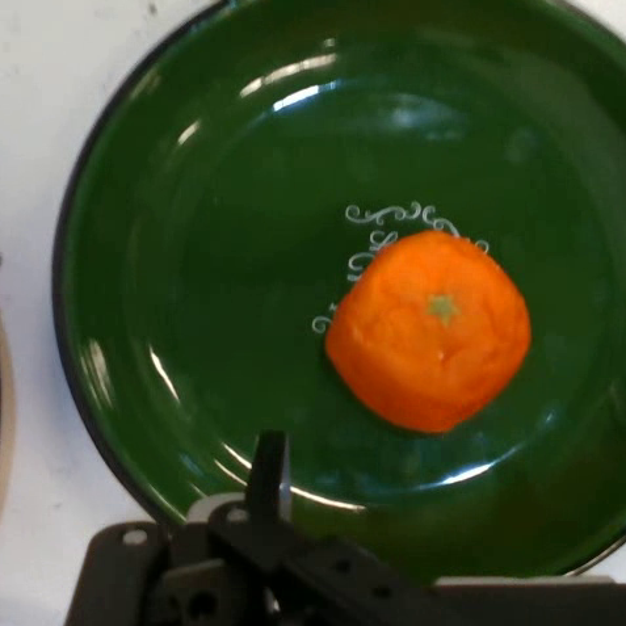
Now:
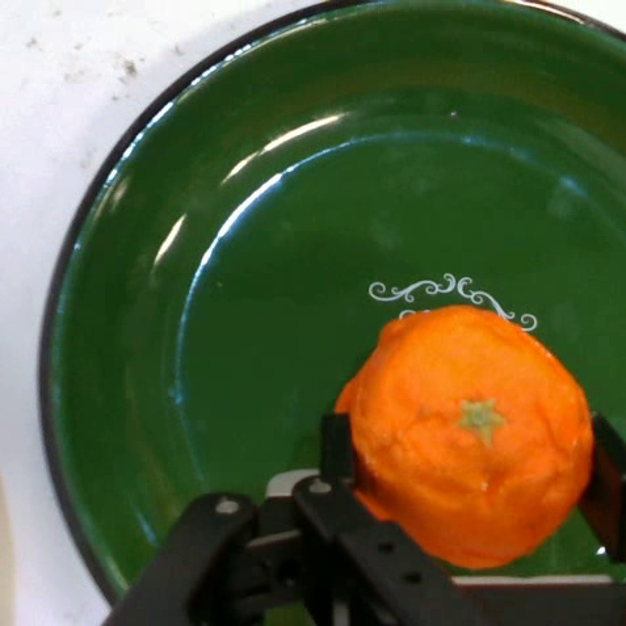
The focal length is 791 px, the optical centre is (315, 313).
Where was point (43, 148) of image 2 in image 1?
[69, 71]
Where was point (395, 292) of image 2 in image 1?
[368, 215]
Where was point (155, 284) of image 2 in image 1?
[159, 192]
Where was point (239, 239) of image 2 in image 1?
[235, 160]
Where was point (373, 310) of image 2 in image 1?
[348, 229]
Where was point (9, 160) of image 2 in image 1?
[38, 79]
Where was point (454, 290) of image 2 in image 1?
[419, 217]
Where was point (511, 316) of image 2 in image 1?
[467, 241]
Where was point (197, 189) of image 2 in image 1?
[201, 114]
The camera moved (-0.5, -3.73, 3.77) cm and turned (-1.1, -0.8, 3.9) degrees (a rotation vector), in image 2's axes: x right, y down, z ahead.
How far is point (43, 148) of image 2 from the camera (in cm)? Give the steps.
Match in image 1: (69, 71)
Lens distortion: small
With the camera's turn undone = (69, 71) rotated by (1.1, 0.8, -3.9) degrees = (63, 72)
Disparity in y = 72 - 148 = -76 px
Pixels from centre = 72 - 313 = -241 px
Depth = (focal length * move down - pixels from centre * move ahead) / disparity = (791 * (-3.73) - (-241) * 3.77) / (-76) = (-2950.43 - (-908.57)) / (-76) = -2041.86 / (-76) = 26.9 cm
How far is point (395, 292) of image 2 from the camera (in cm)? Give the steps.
Match in image 1: (368, 215)
Lens distortion: small
With the camera's turn undone = (368, 215) rotated by (1.1, 0.8, -3.9) degrees = (372, 196)
Disparity in y = 196 - 292 = -96 px
Pixels from centre = 196 - 313 = -117 px
Depth = (focal length * move down - pixels from centre * move ahead) / disparity = (791 * (-3.73) - (-117) * 3.77) / (-96) = (-2950.43 - (-441.09)) / (-96) = -2509.34 / (-96) = 26.1 cm
